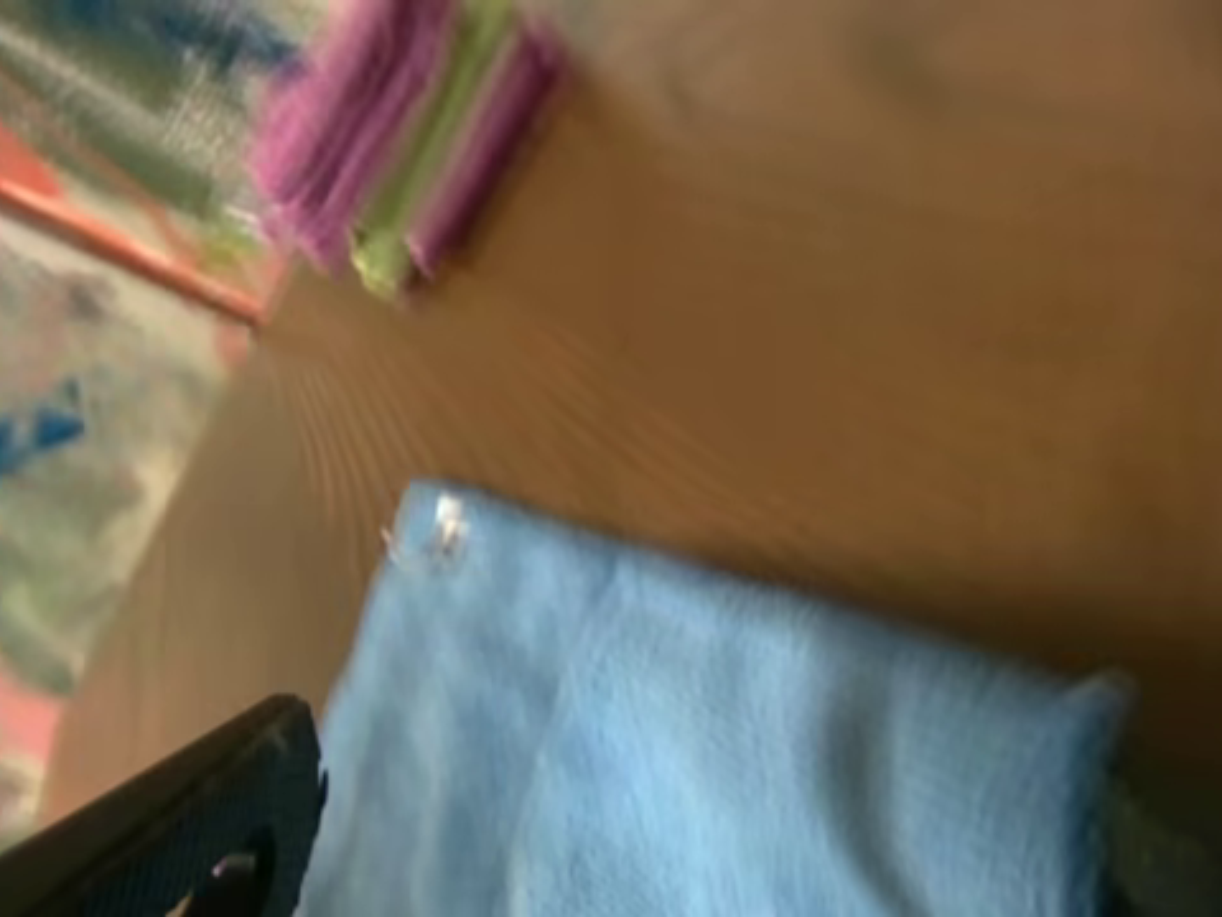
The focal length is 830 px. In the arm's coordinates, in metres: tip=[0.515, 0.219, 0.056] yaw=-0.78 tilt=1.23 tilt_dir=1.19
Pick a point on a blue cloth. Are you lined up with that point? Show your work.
Blue cloth: pixel (635, 739)
Spot straight below the gripper: (915, 830)
Error right in the image ≈ -0.068 m
Error up in the image ≈ 0.029 m
Image right, in the arm's axes = (cos(yaw), sin(yaw)) = (cos(-0.78), sin(-0.78)) = (0.711, -0.703)
Image up, in the arm's axes = (-sin(yaw), cos(yaw)) = (0.703, 0.711)
Move = error right * image right + error up * image up = -0.068 * (0.711, -0.703) + 0.029 * (0.703, 0.711) = (-0.028, 0.068) m
Target = tip + move = (0.515, 0.219) + (-0.028, 0.068) = (0.487, 0.287) m
Distance to move = sqrt((-0.028)^2 + 0.068^2) = 0.074 m
Lined up (within 0.02 m)? 0.074 >= 0.02, so no
